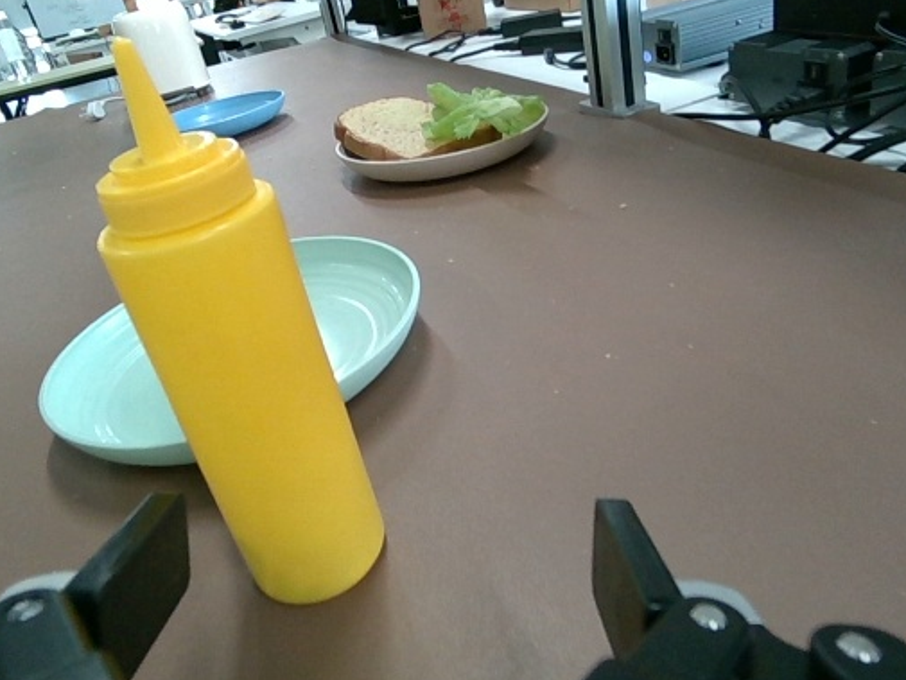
Prompt: For a grab at the centre of this view, which way should the robot correct to get the mint-green plate at pixel 104,402, left or right?
Response: left

Prompt: Moving the yellow squeeze bottle at pixel 196,250 the greatest distance sideways to touch a side border, which border, left or right, would it touch?
Response: right

